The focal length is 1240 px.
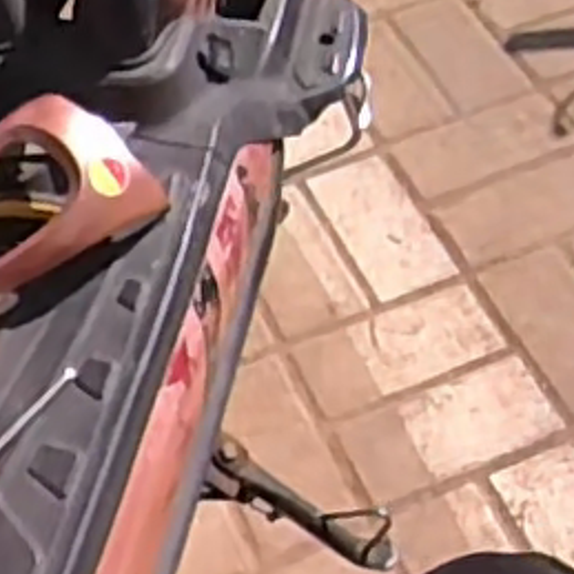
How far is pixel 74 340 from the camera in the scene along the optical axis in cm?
75.1

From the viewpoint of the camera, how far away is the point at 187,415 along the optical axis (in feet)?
2.527

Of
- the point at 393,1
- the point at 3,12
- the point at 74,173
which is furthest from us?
the point at 393,1

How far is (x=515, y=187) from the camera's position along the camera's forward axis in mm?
1210

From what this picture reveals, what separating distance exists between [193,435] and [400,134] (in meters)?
0.626

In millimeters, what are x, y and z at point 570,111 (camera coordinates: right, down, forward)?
(294, -182, 1259)

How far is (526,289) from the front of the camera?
3.753ft

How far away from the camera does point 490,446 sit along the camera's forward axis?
104.5 cm

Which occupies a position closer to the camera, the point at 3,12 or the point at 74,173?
the point at 74,173

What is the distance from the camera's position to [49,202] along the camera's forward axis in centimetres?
78.7

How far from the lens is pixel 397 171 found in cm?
124.1

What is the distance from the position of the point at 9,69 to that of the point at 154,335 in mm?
217

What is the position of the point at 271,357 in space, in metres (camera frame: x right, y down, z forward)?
(-0.014, 0.064, 1.135)

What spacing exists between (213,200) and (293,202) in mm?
436

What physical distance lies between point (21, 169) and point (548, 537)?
50.8 centimetres

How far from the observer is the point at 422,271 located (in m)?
1.159

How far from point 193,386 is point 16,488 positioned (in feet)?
0.437

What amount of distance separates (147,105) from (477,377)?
0.418m

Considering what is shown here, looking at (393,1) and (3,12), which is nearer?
(3,12)

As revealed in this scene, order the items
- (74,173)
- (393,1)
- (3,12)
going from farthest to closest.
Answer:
(393,1), (3,12), (74,173)

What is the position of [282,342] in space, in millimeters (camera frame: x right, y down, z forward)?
(-4, 51, 1147)

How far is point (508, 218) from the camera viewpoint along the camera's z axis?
3.890 feet
